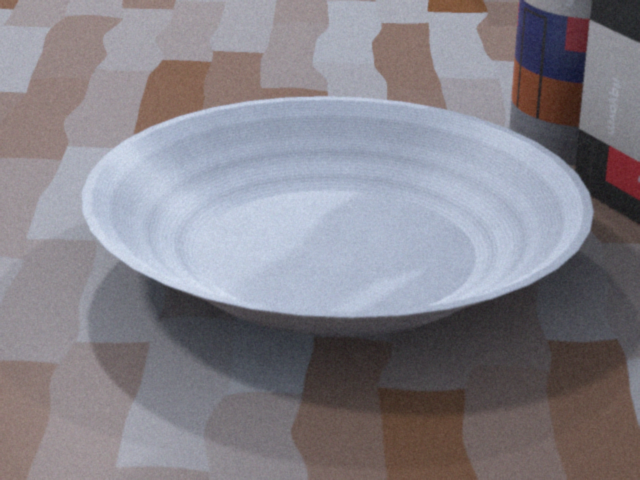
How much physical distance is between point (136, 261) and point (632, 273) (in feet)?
0.523

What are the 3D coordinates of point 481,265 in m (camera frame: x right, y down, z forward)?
(0.050, 0.008, 0.529)

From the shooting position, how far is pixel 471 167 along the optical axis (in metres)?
0.572

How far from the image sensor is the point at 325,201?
1.871ft

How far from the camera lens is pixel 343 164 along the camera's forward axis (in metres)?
0.585

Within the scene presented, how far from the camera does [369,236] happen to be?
1.797 feet

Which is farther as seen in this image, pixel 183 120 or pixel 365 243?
pixel 183 120

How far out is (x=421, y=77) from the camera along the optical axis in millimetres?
684

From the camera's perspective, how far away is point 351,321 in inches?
18.48

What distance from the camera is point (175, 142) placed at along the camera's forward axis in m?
0.571

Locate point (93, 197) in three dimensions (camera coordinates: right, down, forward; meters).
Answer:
(-0.069, -0.013, 0.523)

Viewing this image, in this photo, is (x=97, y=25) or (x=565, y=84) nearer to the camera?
(x=565, y=84)

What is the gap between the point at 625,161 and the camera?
0.566 m

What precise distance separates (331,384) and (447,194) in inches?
4.57

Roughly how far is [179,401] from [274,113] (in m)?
0.156

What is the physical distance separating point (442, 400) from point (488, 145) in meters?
0.132

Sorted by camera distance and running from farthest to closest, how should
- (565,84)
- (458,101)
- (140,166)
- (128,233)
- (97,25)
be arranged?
1. (97,25)
2. (458,101)
3. (565,84)
4. (140,166)
5. (128,233)

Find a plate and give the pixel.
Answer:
(337, 211)
